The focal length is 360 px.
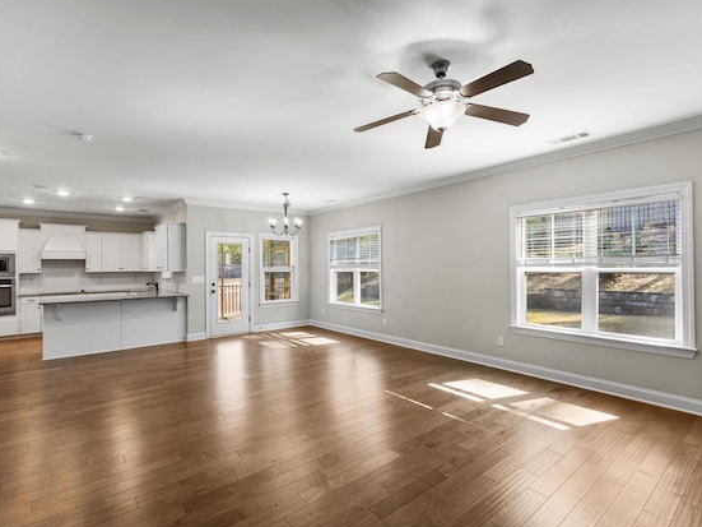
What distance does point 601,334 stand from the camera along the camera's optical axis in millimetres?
3881

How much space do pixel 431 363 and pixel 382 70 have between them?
155 inches

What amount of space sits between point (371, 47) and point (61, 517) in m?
3.21

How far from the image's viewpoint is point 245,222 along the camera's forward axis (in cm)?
761

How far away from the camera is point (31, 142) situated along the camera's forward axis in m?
3.82

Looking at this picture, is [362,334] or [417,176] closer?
[417,176]

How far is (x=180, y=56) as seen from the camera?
2312 millimetres

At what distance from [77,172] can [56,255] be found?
12.8 feet

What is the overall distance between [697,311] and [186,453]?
4.52 metres

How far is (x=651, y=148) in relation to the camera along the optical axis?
11.5 feet

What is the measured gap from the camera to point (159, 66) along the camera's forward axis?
2.43m

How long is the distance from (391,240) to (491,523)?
488cm

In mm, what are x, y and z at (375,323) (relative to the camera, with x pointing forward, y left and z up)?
(6830, -463, -1124)

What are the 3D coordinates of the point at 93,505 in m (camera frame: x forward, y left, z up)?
(2.15, 1.49, -1.40)

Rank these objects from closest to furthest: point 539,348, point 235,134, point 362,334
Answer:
point 235,134
point 539,348
point 362,334

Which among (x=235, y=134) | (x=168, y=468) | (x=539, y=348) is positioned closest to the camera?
(x=168, y=468)

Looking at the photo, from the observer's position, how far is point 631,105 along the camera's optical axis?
2.97 m

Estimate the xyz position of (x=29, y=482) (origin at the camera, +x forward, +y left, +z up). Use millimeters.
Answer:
(2394, 2057, -1407)

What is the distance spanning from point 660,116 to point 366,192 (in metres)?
4.05

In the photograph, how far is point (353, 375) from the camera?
4597 mm

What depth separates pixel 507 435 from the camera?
2935 millimetres

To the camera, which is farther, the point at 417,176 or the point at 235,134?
the point at 417,176

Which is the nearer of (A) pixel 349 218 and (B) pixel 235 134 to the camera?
(B) pixel 235 134
